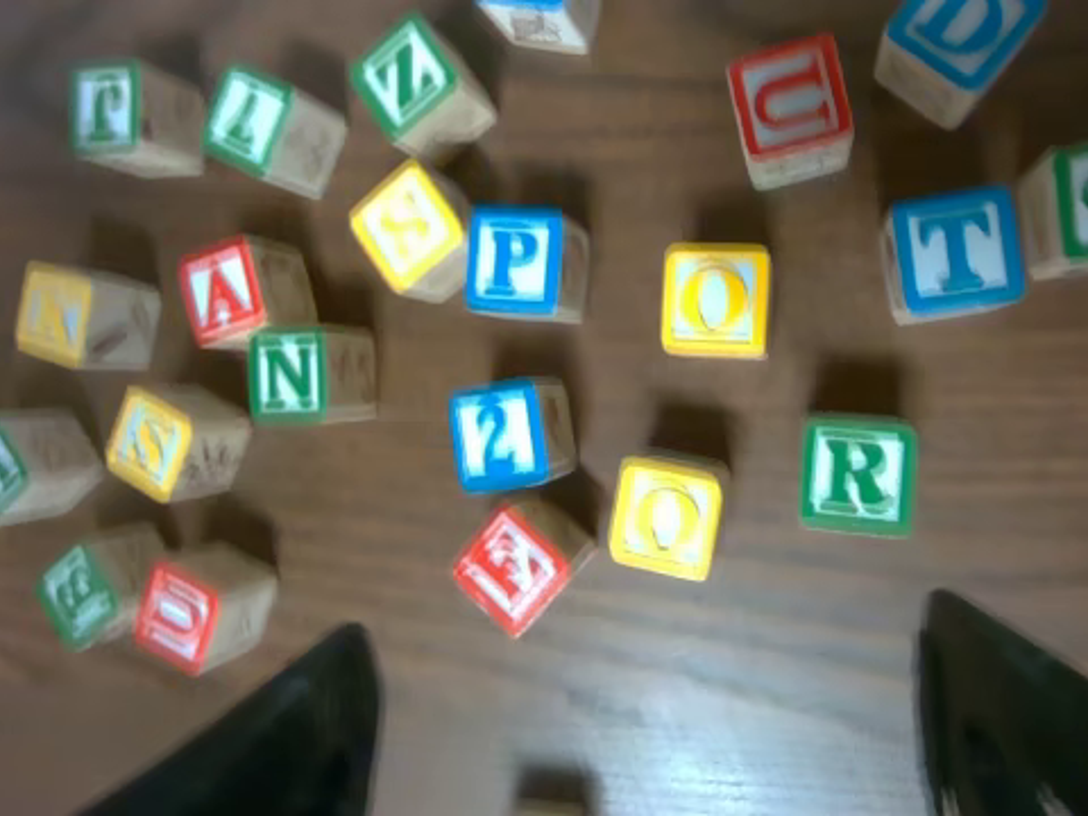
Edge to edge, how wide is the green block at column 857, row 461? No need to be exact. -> 3 cm.
